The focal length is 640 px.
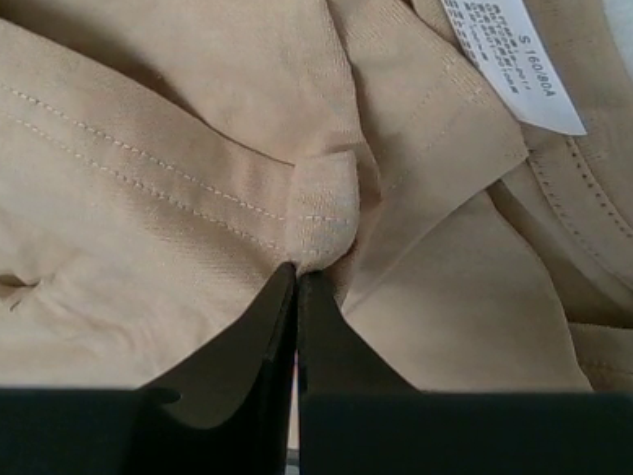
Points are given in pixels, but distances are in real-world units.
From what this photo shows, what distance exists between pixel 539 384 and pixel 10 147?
152 mm

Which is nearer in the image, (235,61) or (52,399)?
(52,399)

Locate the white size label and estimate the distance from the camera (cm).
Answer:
(510, 52), 10.2 cm

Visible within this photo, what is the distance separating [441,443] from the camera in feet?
0.10

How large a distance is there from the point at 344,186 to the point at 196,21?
0.05 metres

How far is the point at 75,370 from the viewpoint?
10.44 inches

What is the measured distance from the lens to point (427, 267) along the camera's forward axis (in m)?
0.17

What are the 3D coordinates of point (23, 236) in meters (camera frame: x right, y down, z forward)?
(-0.109, 0.000, 0.239)

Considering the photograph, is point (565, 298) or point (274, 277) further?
point (565, 298)

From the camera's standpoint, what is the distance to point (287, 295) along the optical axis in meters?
0.12

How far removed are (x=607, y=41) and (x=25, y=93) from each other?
134mm

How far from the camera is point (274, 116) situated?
0.505ft

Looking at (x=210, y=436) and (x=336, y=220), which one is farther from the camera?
(x=336, y=220)

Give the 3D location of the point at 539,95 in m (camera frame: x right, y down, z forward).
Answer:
(0.037, -0.024, 0.104)

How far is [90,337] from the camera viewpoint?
238 millimetres

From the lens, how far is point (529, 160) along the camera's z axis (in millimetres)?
137

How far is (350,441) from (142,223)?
13.9cm

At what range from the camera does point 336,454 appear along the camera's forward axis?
0.105 feet
